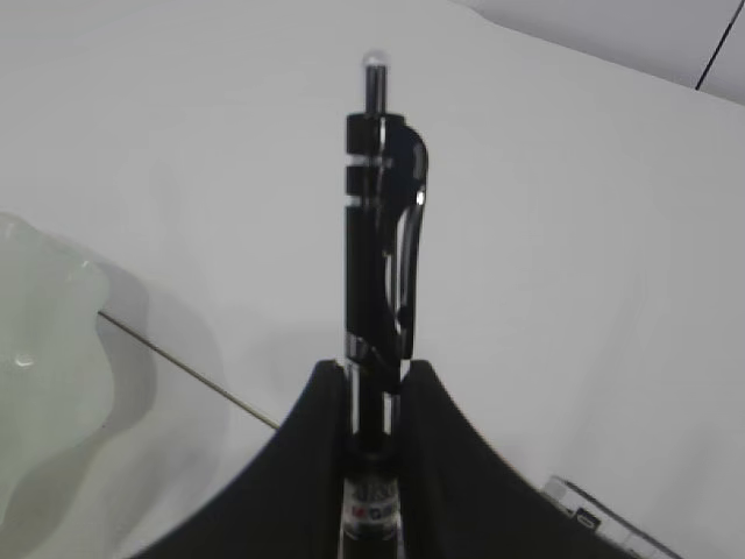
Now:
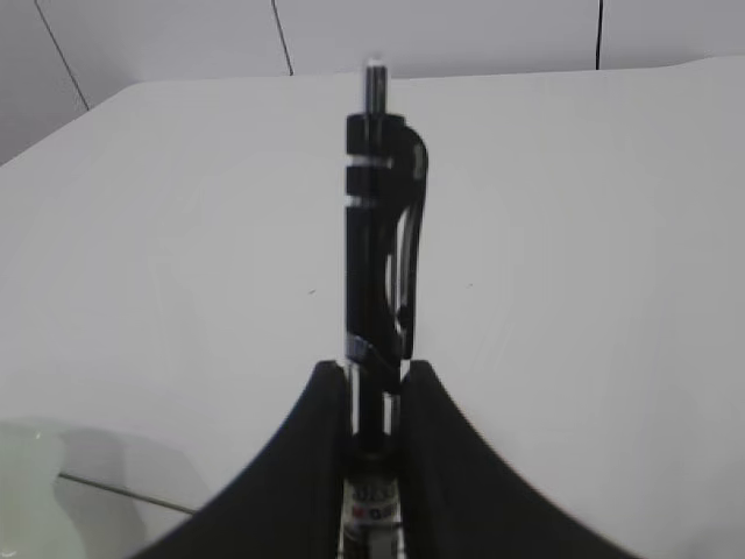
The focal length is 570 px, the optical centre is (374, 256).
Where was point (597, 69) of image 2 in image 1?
[696, 89]
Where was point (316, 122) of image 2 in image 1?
[403, 42]
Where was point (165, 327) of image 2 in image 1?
[212, 199]
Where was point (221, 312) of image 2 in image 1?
[269, 203]
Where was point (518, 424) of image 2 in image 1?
[522, 406]
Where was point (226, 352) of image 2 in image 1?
[266, 243]
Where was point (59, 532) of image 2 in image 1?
[93, 363]
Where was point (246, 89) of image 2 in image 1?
out of view
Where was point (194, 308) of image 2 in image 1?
[244, 189]
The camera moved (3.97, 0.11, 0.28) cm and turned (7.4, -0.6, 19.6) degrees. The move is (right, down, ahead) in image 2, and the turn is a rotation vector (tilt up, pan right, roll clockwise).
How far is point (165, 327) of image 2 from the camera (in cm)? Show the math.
In image 1: (212, 199)
Lens distortion: small
Without the rotation = (212, 199) rotated by (-7.4, 0.6, -19.6) degrees = (221, 328)
Disparity in x = 221 − 165 = 56 px
Pixels from centre = 221 − 374 = -153 px
Depth = (focal length × move right − pixels from centre × move ahead) / disparity = (570 × 3.97 − (-153) × 0.28) / 56 = (2262.9 − (-42.84)) / 56 = 2305.74 / 56 = 41.2 cm
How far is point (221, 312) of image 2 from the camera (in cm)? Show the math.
In image 1: (269, 203)
Lens distortion: small
Without the rotation = (269, 203) rotated by (-7.4, 0.6, -19.6) degrees = (276, 313)
Disparity in x = 276 − 221 = 55 px
Pixels from centre = 276 − 374 = -98 px
Depth = (focal length × move right − pixels from centre × move ahead) / disparity = (570 × 3.97 − (-98) × 0.28) / 55 = (2262.9 − (-27.44)) / 55 = 2290.34 / 55 = 41.6 cm
